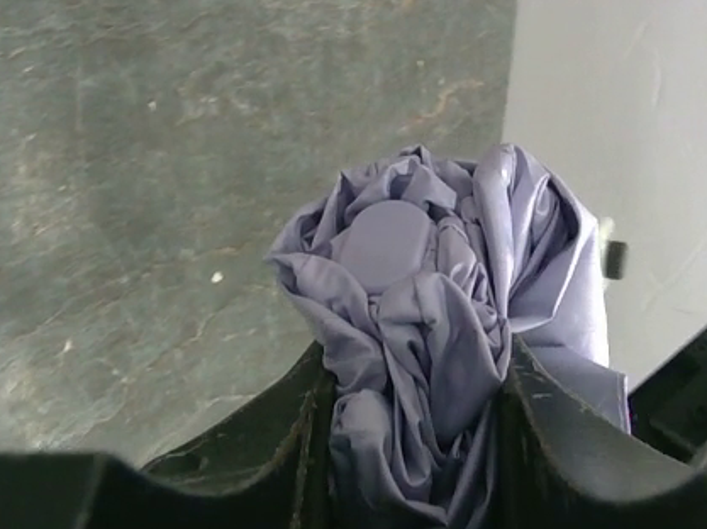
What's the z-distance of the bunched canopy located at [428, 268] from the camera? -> About 4.6 inches
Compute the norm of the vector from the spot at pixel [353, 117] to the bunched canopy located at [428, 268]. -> About 15.7 inches
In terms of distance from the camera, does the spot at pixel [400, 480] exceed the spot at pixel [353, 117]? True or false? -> False
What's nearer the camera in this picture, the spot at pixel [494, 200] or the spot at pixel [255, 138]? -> The spot at pixel [494, 200]
